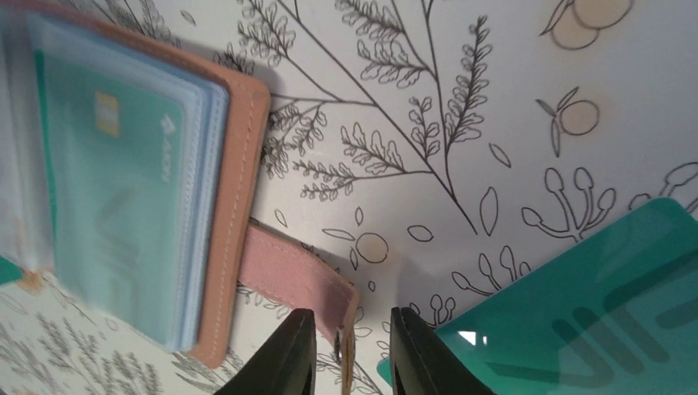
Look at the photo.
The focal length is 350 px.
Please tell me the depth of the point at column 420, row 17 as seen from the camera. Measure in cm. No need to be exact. 7 centimetres
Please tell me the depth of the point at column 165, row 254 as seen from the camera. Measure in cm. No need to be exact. 11 centimetres
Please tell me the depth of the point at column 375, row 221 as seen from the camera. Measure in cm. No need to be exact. 9 centimetres
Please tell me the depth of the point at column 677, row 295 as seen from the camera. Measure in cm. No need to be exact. 7 centimetres
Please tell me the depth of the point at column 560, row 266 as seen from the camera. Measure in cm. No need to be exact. 8 centimetres
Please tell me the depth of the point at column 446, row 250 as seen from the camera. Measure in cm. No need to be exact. 9 centimetres
